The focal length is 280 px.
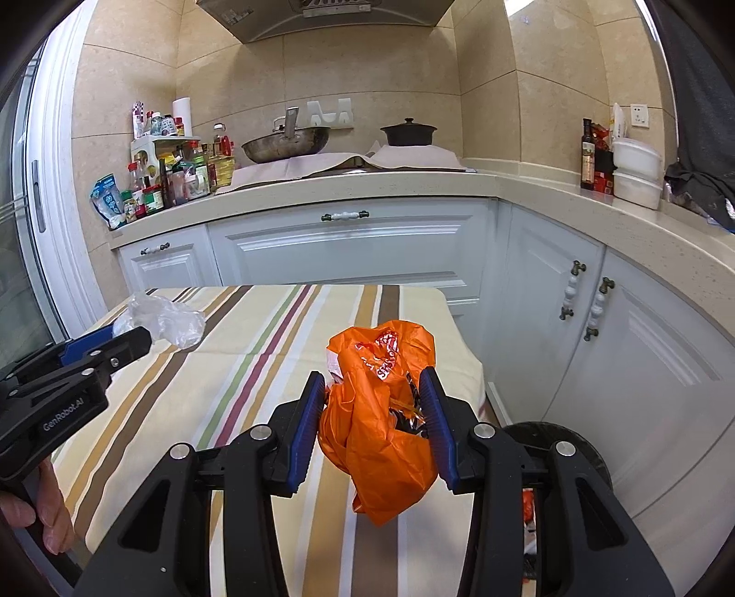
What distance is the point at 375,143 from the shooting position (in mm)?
987

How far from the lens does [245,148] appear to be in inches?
30.88

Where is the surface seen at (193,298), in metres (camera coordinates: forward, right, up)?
(0.507, -0.373, 0.022)

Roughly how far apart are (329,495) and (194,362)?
10.43 inches

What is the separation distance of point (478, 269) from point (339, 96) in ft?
3.08

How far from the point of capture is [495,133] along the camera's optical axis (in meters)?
0.79

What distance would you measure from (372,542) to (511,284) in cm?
70.1

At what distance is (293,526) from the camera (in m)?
0.16

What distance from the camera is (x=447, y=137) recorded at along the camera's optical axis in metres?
1.08

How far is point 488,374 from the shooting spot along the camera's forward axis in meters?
0.90

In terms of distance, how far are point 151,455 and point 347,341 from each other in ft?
0.87

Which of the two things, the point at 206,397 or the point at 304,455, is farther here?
the point at 206,397

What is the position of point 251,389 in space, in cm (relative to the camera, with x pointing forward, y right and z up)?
(28.4, -13.4, -9.0)

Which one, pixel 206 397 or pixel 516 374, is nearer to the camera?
pixel 206 397

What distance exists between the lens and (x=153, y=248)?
641mm

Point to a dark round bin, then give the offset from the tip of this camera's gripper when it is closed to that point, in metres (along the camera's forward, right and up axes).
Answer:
(542, 434), offset (0.265, 0.299, -0.184)

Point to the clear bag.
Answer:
[166, 317]

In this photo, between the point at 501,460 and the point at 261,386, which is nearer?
the point at 501,460

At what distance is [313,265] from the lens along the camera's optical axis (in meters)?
0.75

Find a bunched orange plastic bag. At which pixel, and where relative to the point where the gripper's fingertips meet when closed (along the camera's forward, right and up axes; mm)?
[381,413], offset (-38, 2, 1)
